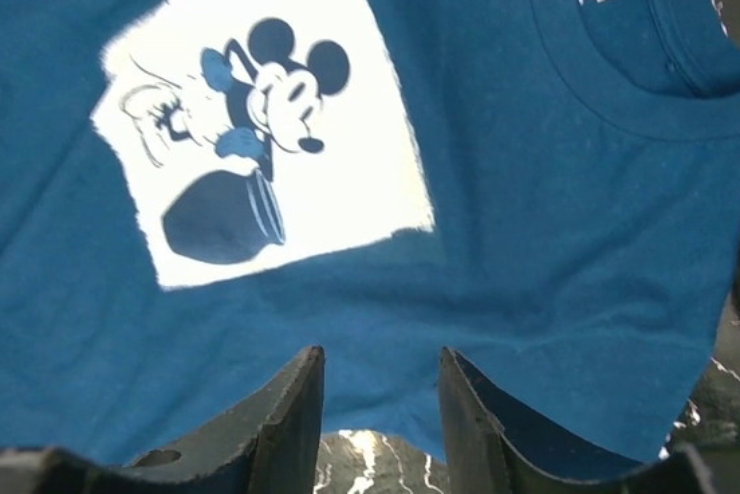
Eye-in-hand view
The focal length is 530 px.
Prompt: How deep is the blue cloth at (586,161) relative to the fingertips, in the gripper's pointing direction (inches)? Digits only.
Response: 6.0

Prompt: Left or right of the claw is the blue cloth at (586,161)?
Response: right

